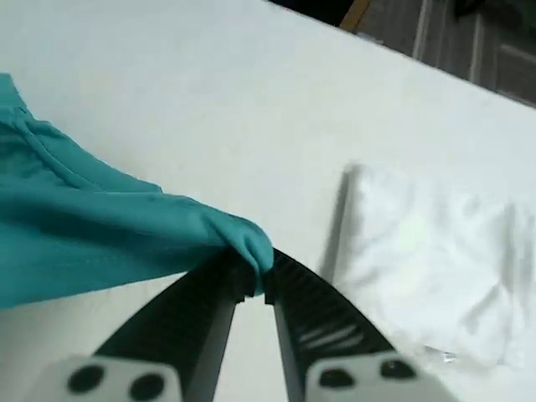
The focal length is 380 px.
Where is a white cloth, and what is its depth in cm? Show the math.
Location: (434, 264)
Edge pixels: (421, 359), (447, 189)
Size in pixels = sqrt((447 - 421)**2 + (359 - 189)**2) = 172 px
Physical size ~ 14.1 cm
Distance from the camera = focal length * physical size / size in pixels = 380 * 14.1 / 172 = 31.2 cm
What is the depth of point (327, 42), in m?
0.370
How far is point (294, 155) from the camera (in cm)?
32.6
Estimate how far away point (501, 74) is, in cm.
133.2
